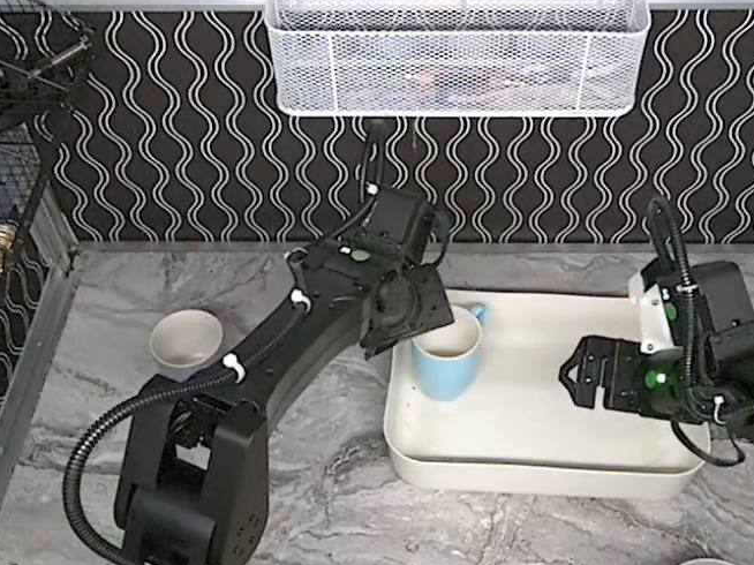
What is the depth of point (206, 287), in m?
1.178
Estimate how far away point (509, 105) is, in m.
0.927
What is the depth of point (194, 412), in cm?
60.5
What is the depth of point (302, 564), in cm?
93.4
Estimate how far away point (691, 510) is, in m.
0.976
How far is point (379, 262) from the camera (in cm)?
74.2
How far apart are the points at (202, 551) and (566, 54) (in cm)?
67.3
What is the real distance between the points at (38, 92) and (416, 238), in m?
0.458
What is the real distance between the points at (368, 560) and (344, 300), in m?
0.363
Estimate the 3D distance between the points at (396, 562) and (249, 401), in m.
0.406
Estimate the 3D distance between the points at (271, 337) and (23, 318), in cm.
69.4
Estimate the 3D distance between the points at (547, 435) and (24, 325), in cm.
73.3
